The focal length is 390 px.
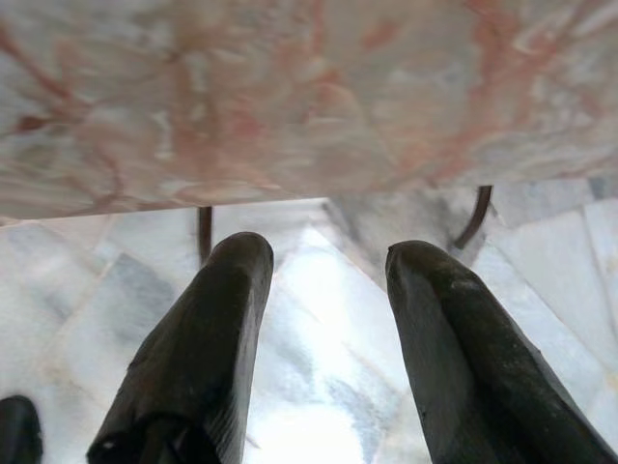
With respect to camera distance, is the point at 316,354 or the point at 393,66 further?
the point at 316,354

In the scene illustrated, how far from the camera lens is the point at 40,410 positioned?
61.1 centimetres

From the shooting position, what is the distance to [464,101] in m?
0.305

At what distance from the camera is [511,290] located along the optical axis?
779 mm

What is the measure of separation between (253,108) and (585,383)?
0.860 metres

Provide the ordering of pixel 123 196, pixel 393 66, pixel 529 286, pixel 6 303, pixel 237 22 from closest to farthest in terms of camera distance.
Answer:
pixel 237 22
pixel 393 66
pixel 123 196
pixel 6 303
pixel 529 286

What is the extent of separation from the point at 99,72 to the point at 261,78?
0.307 ft

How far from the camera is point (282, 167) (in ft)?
1.259

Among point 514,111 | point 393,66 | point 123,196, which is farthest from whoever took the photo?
point 123,196

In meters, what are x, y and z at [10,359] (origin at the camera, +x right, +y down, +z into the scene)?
(-0.481, 0.213, 0.622)

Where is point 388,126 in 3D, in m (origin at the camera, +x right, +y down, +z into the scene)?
(0.068, -0.085, 0.327)

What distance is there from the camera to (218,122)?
29.0 cm

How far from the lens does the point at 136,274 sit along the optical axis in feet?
2.218

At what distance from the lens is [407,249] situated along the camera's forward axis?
9.6 centimetres

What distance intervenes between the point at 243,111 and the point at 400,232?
53.9 centimetres

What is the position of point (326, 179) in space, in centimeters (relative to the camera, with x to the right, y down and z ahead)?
(2.0, -5.3, 42.9)

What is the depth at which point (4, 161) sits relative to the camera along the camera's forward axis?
307mm

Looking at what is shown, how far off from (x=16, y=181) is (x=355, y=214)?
1.777 ft

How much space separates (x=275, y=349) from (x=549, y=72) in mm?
563

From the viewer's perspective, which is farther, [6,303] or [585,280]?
[585,280]

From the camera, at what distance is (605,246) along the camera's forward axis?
2.750 ft

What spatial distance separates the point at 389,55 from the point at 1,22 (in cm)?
20.4

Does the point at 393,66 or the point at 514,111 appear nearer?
the point at 393,66
